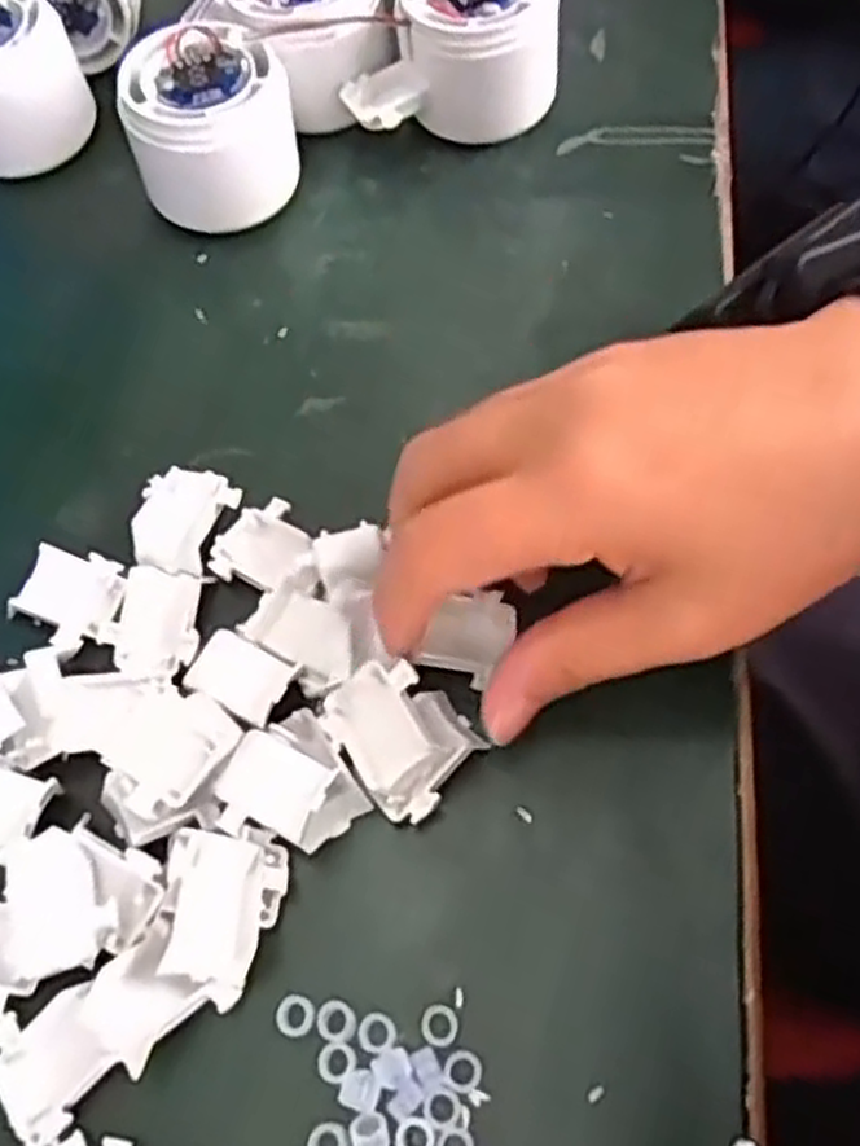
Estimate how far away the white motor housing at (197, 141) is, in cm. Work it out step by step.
Edges: (205, 20), (205, 236)
Actual size: about 7.8 cm
Size in the image = 236 - 20 = 216 px
Focal length: about 1020 px
Depth = focal length * actual size / size in the image = 1020 * 7.8 / 216 = 36.8 cm
